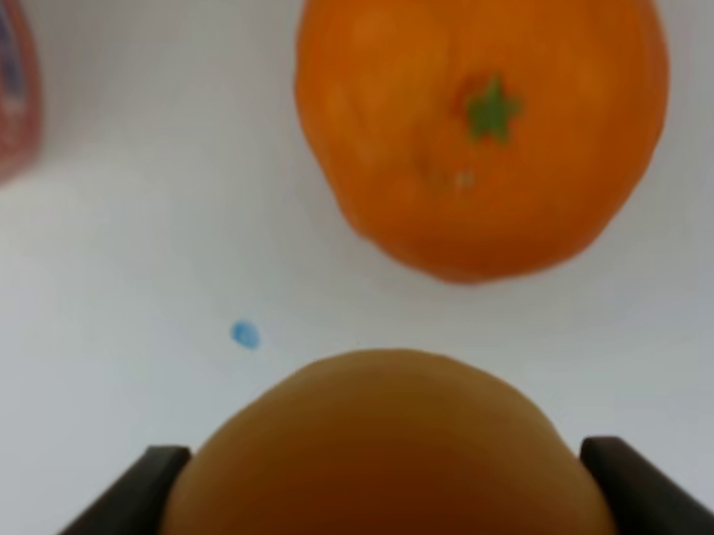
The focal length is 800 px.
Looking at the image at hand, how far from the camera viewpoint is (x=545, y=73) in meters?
0.137

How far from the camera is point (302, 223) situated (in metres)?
0.200

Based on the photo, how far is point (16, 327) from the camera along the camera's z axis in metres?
0.208

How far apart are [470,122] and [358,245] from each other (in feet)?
0.222

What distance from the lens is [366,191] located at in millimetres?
150

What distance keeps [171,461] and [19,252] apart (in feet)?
0.375

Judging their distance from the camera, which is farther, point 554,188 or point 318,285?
point 318,285

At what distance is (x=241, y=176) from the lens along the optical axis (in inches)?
7.75

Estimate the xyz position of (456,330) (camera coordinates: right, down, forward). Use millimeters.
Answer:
(26, 16, 207)

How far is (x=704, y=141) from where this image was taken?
193 mm

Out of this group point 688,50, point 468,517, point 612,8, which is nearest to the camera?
point 468,517

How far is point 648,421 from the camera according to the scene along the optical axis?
0.699 ft

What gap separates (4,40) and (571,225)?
12.3 centimetres

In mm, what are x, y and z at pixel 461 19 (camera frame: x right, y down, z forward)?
(18, -42, 136)

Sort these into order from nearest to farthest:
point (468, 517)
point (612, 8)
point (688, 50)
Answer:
point (468, 517) < point (612, 8) < point (688, 50)

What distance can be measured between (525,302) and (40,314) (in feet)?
0.409

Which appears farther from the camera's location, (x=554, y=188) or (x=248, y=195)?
(x=248, y=195)

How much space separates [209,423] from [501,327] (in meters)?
0.082

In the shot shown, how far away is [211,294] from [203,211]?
0.072 feet

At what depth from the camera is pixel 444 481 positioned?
9.1cm

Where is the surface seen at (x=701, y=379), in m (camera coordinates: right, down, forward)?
(0.090, 0.029, 0.210)

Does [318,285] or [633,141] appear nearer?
[633,141]

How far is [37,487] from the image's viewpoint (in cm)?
22.0
